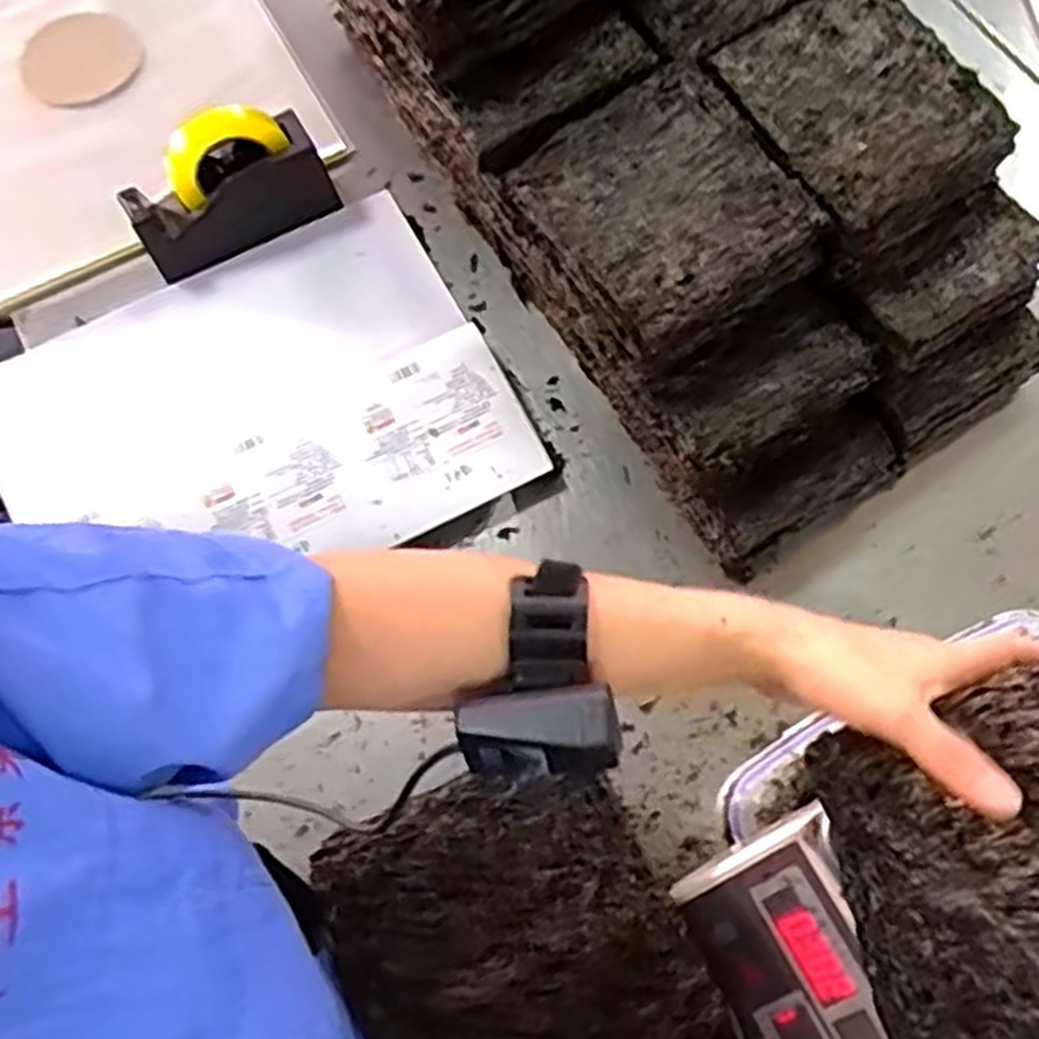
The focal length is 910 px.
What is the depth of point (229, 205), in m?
0.883
